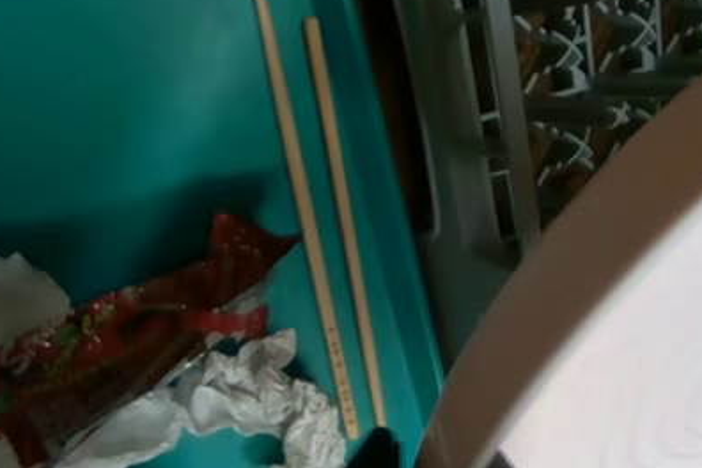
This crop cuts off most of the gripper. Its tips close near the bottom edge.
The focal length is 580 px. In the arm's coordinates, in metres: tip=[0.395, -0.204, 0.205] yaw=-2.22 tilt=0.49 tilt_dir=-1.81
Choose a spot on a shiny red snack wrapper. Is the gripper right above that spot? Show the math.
Shiny red snack wrapper: at (41, 389)
Spot straight below the gripper: (246, 228)
Offset right in the image ≈ -0.082 m
Offset up in the image ≈ -0.051 m
Image right, in the arm's axes = (cos(yaw), sin(yaw)) = (cos(-2.22), sin(-2.22)) = (-0.605, -0.797)
Image up, in the arm's axes = (-sin(yaw), cos(yaw)) = (0.797, -0.605)
Move = offset right × image right + offset up × image up = -0.082 × (-0.605, -0.797) + (-0.051) × (0.797, -0.605) = (0.009, 0.096) m
Goal = tip + move = (0.395, -0.204) + (0.009, 0.096) = (0.404, -0.108) m
Length of the move = √(0.009² + 0.096²) = 0.096 m
Lined up (within 0.02 m)? 0.096 ≥ 0.02, so no
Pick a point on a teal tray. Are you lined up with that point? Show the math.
Teal tray: at (68, 114)
Spot straight below the gripper: (246, 228)
Offset right in the image ≈ -0.063 m
Offset up in the image ≈ 0.049 m
Image right, in the arm's axes = (cos(yaw), sin(yaw)) = (cos(-2.22), sin(-2.22)) = (-0.605, -0.797)
Image up, in the arm's axes = (-sin(yaw), cos(yaw)) = (0.797, -0.605)
Move = offset right × image right + offset up × image up = -0.063 × (-0.605, -0.797) + 0.049 × (0.797, -0.605) = (0.077, 0.021) m
Goal = tip + move = (0.395, -0.204) + (0.077, 0.021) = (0.472, -0.183) m
Length of the move = √(0.077² + 0.021²) = 0.080 m
Lined up (within 0.02 m)? 0.080 ≥ 0.02, so no
